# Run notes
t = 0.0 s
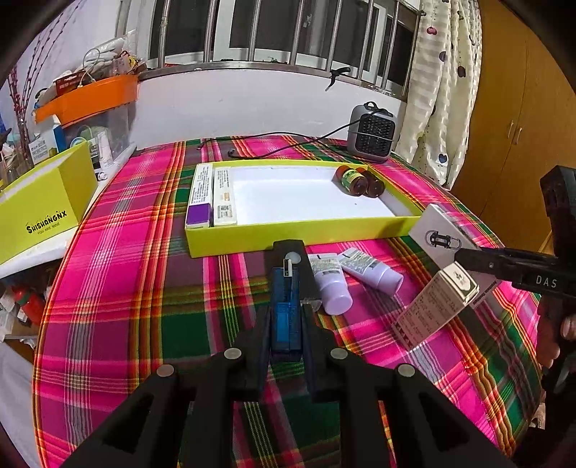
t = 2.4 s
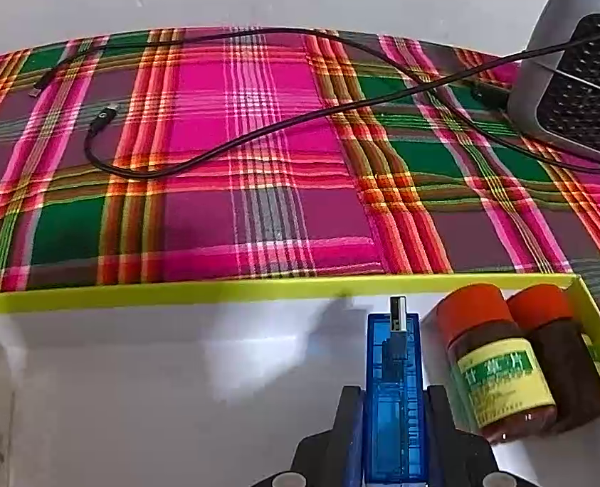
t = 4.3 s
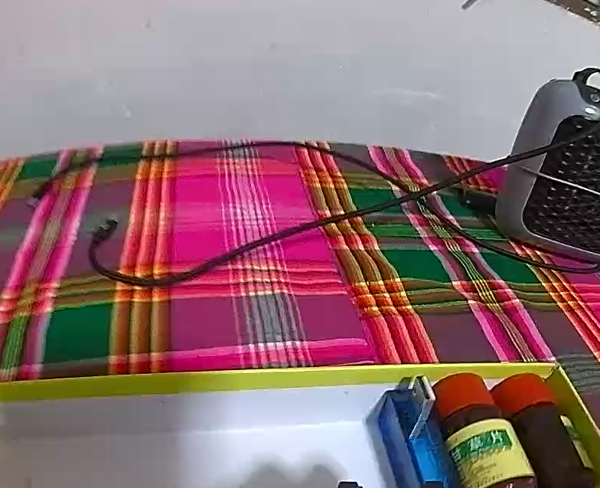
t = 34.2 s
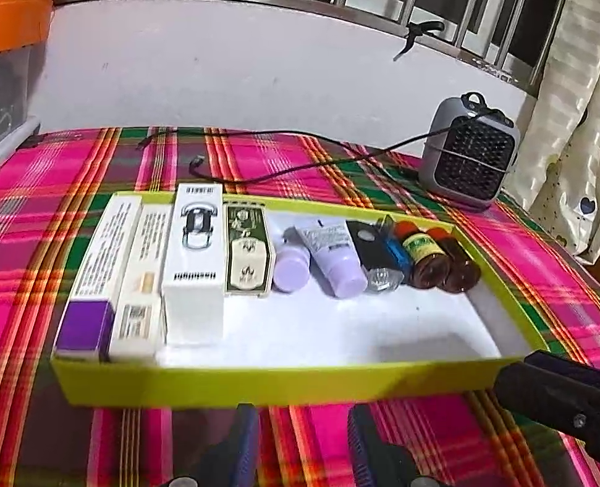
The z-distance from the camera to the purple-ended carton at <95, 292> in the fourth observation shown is 160 mm.
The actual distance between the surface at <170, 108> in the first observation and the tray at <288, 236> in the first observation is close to 624 mm.
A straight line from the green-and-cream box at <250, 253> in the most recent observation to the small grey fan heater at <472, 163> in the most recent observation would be 350 mm long.
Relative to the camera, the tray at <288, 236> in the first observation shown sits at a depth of 208 mm.
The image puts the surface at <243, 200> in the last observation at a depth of 266 mm.
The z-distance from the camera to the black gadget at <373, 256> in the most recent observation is 259 mm.
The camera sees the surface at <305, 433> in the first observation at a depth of 104 mm.
